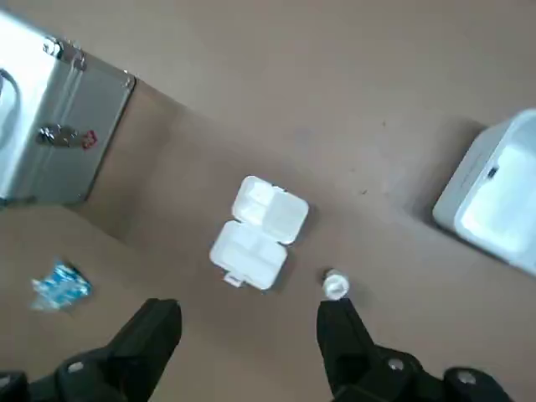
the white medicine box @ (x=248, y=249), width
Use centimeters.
10.4 centimeters

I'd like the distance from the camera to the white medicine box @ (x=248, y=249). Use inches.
20.2 inches

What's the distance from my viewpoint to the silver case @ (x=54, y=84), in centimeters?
42.1 centimeters

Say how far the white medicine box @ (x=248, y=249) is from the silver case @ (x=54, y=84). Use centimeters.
35.0 centimeters

